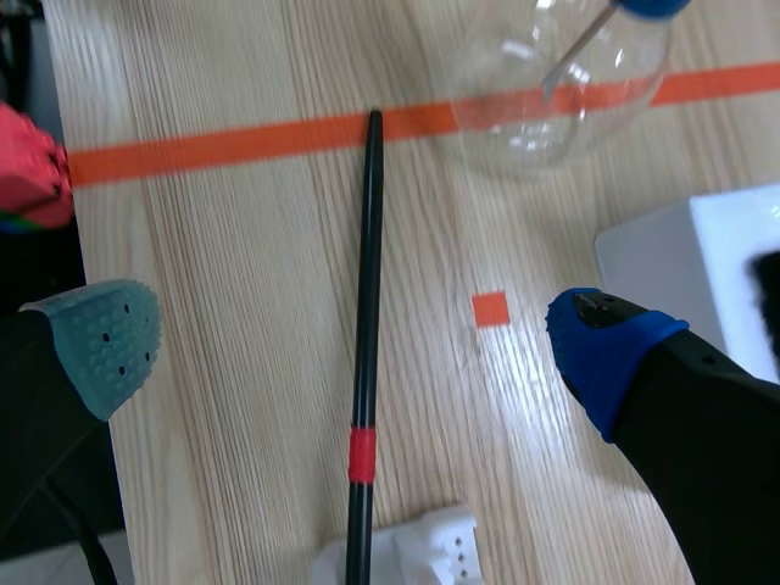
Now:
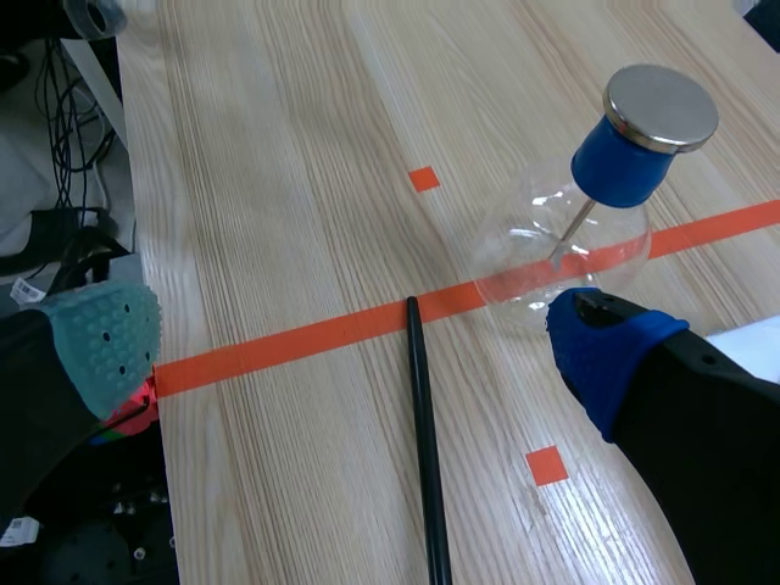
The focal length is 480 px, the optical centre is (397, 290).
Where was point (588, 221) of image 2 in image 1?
[597, 37]
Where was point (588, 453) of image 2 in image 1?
[535, 303]
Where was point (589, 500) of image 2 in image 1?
[525, 346]
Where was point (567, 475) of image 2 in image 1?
[509, 321]
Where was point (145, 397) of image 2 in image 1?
[57, 187]
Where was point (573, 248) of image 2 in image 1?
[571, 68]
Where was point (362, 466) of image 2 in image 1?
[299, 286]
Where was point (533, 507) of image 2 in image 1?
[469, 346]
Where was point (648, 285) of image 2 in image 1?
[643, 136]
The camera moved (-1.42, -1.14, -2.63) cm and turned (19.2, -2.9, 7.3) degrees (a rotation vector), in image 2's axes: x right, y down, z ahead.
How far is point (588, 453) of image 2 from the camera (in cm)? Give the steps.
In image 1: (535, 303)
Lens distortion: small
Corrected for the turn = (535, 303) rotated by (-19.2, 2.9, -7.3) degrees = (583, 452)
Disparity in x = 583 - 588 = -5 px, too small to triangulate
Estimated depth ~ 28.0 cm
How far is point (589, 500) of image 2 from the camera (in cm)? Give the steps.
In image 1: (525, 346)
Lens distortion: small
Corrected for the turn = (525, 346) rotated by (-19.2, 2.9, -7.3) degrees = (583, 503)
Disparity in x = 583 - 589 = -6 px, too small to triangulate
Estimated depth ~ 26.9 cm
